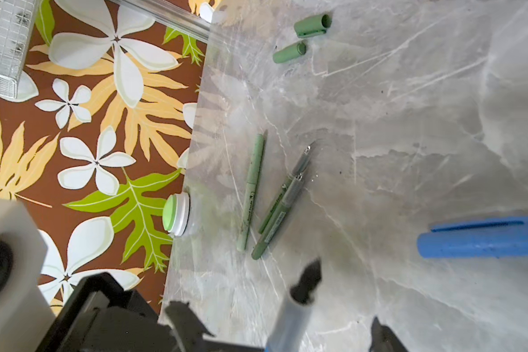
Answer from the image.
(1) Going by the picture, should the blue pen cap @ column 495, row 237 be shifted left or right to make it more off-centre?
Solution: right
(2) Shove the blue pen cap @ column 495, row 237 away from the dark green pen @ column 290, row 197: does it go right or left in this picture?
Solution: right
(3) Would the camera flash's light be stronger by the time it reached the dark green pen @ column 290, row 197 than at the blue pen cap @ column 495, row 237?
Solution: no
